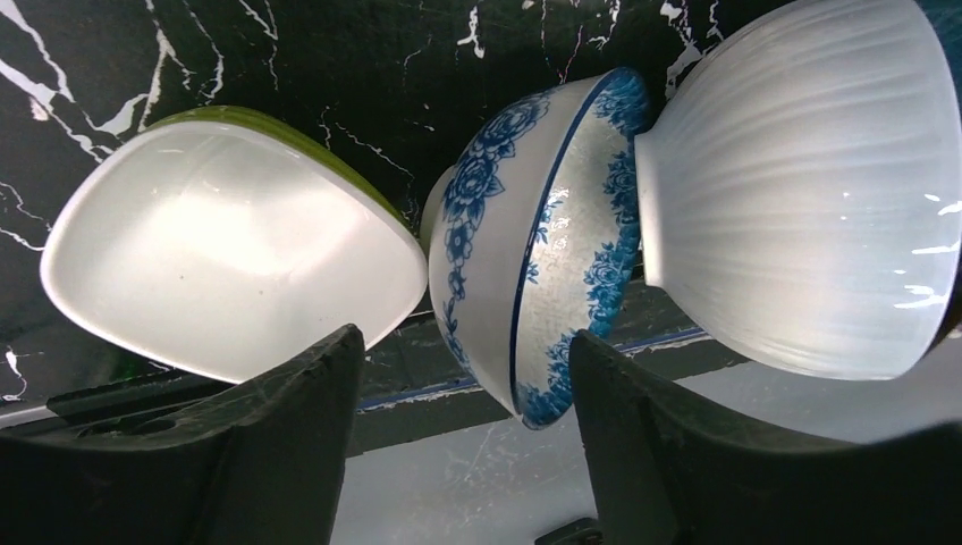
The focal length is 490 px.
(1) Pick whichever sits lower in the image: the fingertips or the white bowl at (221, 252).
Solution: the fingertips
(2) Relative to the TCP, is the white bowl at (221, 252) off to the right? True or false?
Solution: false
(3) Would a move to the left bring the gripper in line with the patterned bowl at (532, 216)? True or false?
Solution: false
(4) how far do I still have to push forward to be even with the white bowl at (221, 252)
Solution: 1.8 in
